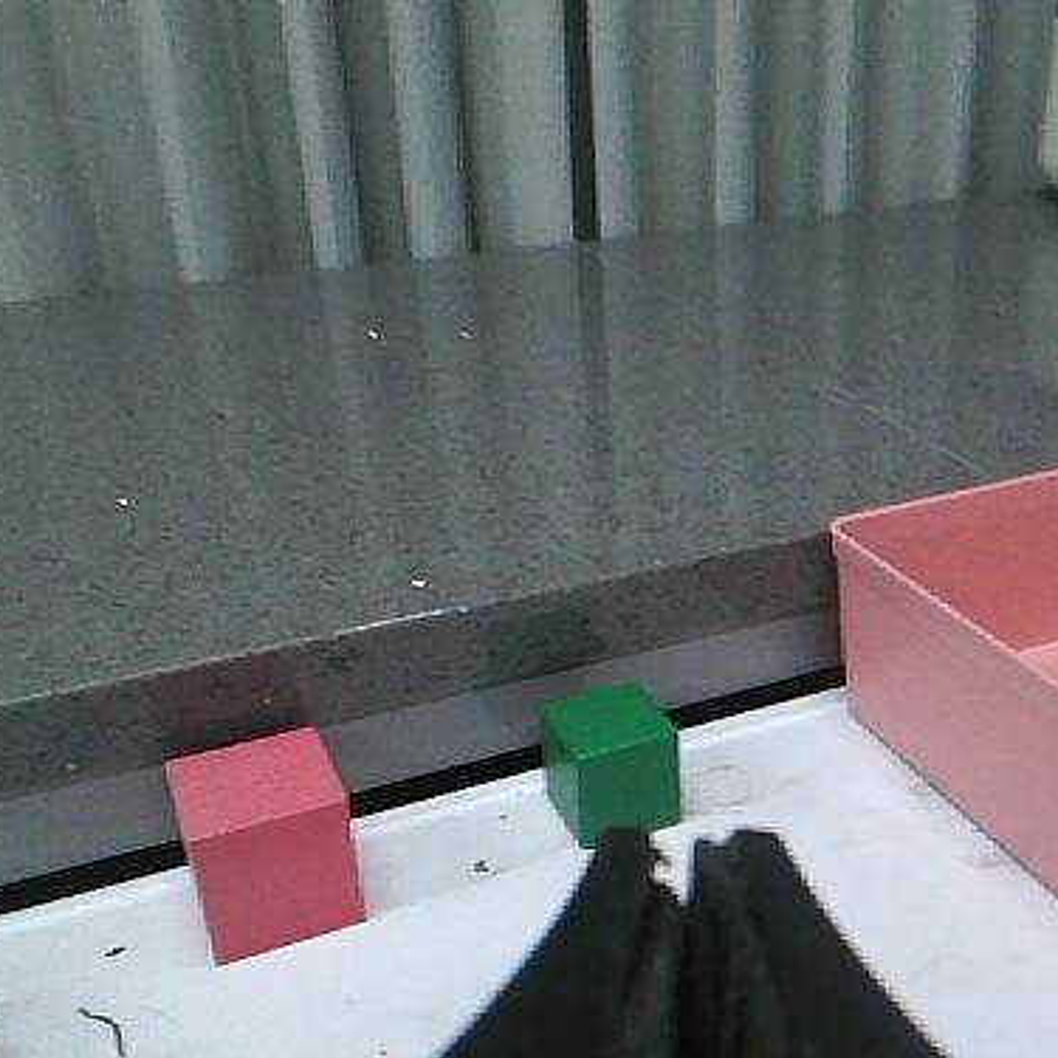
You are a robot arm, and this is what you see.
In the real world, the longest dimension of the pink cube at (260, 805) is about 8 centimetres.
